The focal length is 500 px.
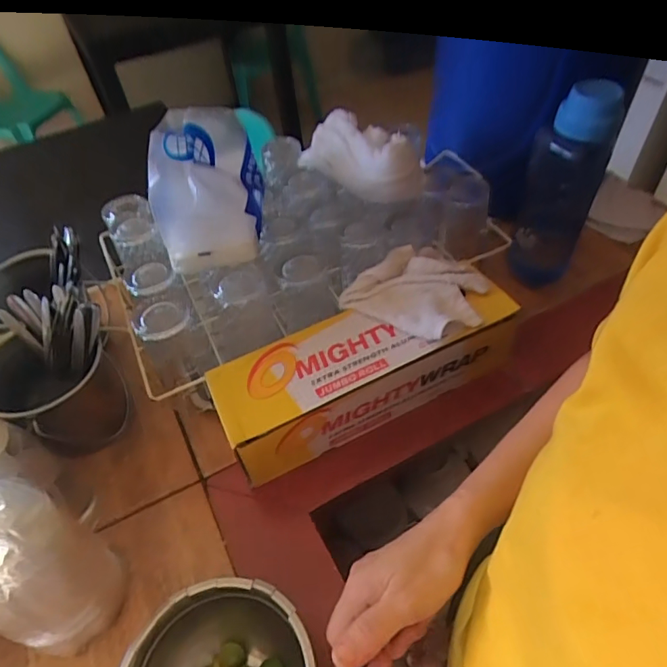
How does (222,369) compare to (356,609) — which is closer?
(356,609)

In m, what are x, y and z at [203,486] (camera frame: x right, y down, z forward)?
(-0.152, 0.179, 0.578)

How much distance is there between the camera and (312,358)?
1.835 feet

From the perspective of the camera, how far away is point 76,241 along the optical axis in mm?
614

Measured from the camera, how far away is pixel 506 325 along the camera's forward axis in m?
0.586

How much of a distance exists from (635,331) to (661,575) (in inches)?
4.53

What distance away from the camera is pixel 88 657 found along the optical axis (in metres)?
0.475

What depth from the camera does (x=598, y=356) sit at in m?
0.266

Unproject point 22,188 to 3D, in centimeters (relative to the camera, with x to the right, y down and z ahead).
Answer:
(-79.4, -37.1, 126.6)

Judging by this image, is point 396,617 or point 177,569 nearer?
point 396,617

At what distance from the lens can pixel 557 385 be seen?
0.431 m

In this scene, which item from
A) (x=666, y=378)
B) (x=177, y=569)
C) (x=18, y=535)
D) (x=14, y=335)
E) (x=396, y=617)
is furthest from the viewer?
(x=14, y=335)

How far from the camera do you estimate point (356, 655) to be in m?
0.305

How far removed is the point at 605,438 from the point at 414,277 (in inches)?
14.25

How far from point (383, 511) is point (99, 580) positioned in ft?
2.448

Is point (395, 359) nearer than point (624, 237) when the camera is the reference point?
Yes

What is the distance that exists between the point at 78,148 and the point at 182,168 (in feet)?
2.676

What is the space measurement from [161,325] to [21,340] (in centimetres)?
17.6

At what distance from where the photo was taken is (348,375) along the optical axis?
0.535 m

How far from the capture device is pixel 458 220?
0.664 metres

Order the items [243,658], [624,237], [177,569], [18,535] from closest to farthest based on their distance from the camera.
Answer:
[18,535], [243,658], [177,569], [624,237]

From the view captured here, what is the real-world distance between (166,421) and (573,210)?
607mm

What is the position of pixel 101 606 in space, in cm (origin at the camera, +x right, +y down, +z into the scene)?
(-21.9, 25.8, 46.8)
